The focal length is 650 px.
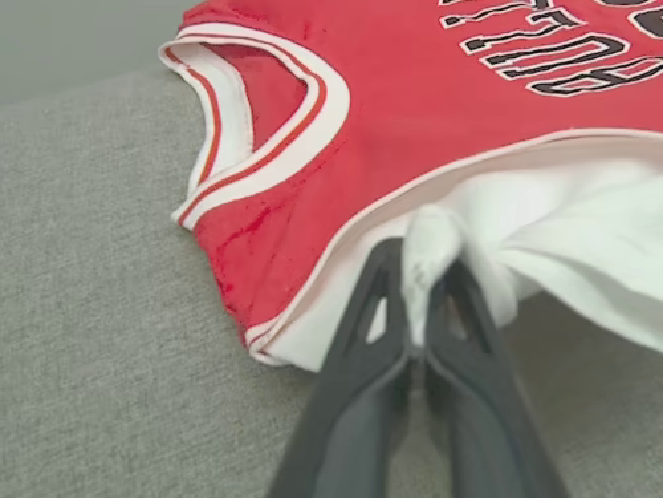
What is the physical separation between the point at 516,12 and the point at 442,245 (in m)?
0.274

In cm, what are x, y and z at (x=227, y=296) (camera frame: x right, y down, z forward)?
(-3.3, 1.5, 21.6)

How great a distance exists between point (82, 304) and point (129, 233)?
3.4 centimetres

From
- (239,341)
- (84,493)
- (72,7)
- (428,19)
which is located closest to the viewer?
(84,493)

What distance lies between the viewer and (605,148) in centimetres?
16.5

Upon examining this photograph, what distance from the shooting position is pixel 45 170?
290 mm

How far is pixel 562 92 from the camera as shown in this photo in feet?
0.844

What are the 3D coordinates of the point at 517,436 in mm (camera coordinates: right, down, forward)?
(20, 20, 69)

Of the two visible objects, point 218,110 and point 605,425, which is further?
point 218,110

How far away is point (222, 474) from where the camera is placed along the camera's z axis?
0.589 feet

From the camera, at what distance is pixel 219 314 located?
0.215 meters

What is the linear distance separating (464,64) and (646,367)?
0.544 feet

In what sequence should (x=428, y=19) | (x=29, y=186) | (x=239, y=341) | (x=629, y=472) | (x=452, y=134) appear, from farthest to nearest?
(x=428, y=19)
(x=29, y=186)
(x=452, y=134)
(x=239, y=341)
(x=629, y=472)

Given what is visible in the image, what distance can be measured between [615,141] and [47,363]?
18.4 cm

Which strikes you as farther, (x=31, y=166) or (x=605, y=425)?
(x=31, y=166)

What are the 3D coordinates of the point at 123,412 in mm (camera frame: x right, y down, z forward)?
(-60, 47, 197)

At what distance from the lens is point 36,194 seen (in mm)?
278

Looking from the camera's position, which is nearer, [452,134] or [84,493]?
[84,493]

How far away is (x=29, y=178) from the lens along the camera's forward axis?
28.8cm

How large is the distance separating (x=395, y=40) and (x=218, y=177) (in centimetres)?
12.9

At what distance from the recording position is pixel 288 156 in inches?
10.13

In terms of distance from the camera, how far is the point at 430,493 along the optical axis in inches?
6.53

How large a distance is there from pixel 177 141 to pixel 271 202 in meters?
0.071
